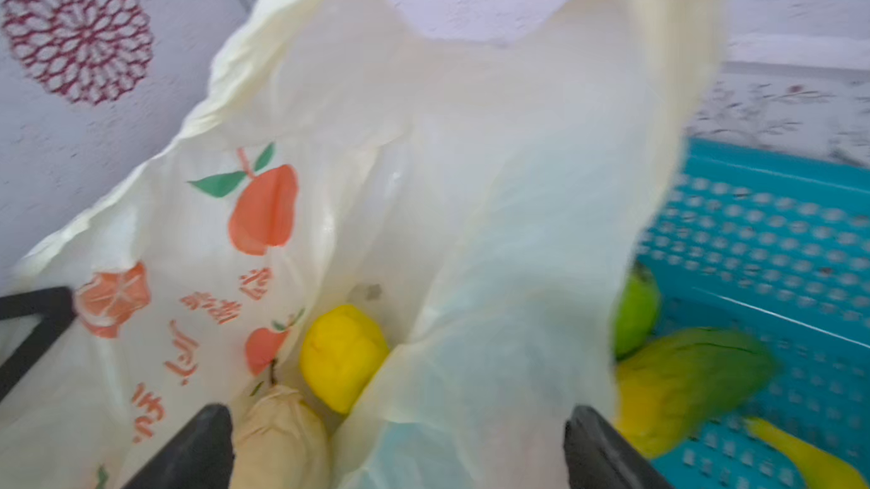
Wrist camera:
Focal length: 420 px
In this image, is the yellow fruit near 342,353 less than 11 cm from the tips of the fingers?
nope

How far must the jaws travel forward to reach the level of the green round fruit near 641,295? Measure in cm. Round it.
about 14 cm

Does the end effector have to travel left to line up with the green round fruit near 641,295?
nope

